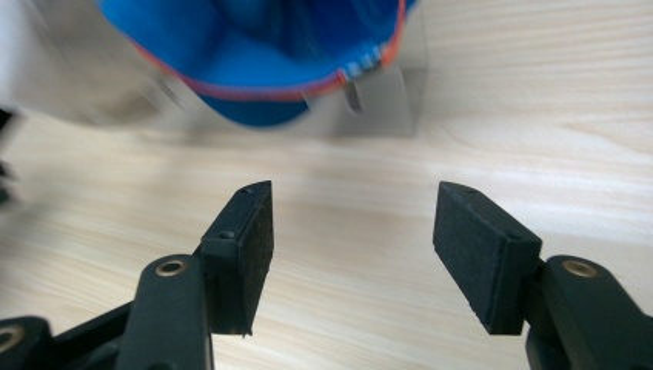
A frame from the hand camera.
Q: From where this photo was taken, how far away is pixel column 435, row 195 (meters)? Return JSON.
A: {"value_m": 0.210}
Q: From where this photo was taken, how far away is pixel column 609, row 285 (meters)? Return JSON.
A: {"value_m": 0.062}
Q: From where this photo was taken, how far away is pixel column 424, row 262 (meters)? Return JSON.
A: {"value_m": 0.194}
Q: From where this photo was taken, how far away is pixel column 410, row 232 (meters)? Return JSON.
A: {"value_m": 0.205}
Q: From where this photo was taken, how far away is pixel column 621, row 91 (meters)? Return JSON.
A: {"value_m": 0.198}
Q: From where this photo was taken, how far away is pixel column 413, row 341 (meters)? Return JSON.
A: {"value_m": 0.178}
